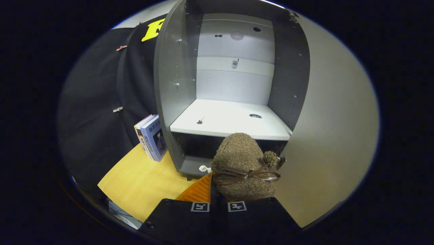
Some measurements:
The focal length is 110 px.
**Question:** Depth difference? the grey shoe cabinet @ [176, 84] vs. the brown fuzzy shoe @ [242, 160]. No need to be exact.
**Answer:** 15 cm

**Question:** Depth difference? point [133, 121] vs. point [135, 81]. No need to be exact.
**Answer:** 17 cm

**Question:** What distance is the white shelf @ [230, 120] from the camera at? No need to be exact.
**Answer:** 32 cm

**Question:** Tell me the distance between the white shelf @ [230, 120] and point [255, 127]. No need to be exact.
**Answer:** 8 cm

